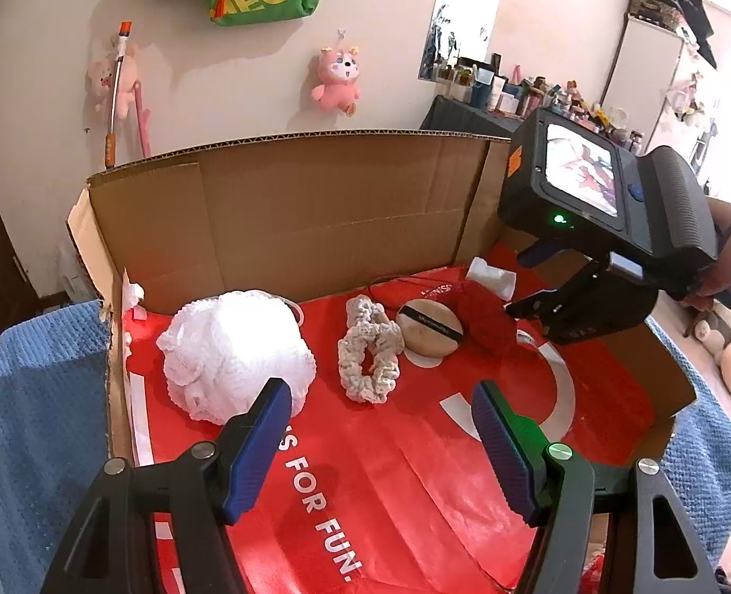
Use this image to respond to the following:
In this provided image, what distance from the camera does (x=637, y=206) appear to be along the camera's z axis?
11.2 cm

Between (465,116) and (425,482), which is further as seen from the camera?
(465,116)

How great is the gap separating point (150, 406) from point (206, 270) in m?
0.093

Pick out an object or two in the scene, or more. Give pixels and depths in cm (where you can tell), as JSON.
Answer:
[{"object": "cream crocheted scrunchie", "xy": [369, 354], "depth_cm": 22.0}, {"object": "red paper bag", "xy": [409, 493], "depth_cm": 16.5}, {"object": "white mesh bath pouf", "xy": [234, 354]}, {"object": "open cardboard box", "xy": [329, 211], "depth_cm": 21.2}]

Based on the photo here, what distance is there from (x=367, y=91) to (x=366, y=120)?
117 mm

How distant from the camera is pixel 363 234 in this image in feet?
0.787

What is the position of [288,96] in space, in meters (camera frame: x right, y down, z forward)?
(-0.260, -0.665, 0.926)

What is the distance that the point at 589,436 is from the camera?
0.653 ft

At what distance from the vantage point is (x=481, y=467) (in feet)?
0.587

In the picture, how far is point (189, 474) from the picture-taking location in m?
0.062

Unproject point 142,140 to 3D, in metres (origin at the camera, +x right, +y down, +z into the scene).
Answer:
(-0.706, -0.489, 0.769)

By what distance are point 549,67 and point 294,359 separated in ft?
5.795

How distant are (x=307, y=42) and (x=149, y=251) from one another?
1018mm

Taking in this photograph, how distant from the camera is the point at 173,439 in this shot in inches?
5.65

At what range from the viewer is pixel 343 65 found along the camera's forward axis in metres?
0.848

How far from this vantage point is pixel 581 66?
3.789ft

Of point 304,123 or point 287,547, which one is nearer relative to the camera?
point 287,547

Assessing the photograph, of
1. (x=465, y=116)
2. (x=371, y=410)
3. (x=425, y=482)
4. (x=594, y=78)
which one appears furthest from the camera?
(x=594, y=78)
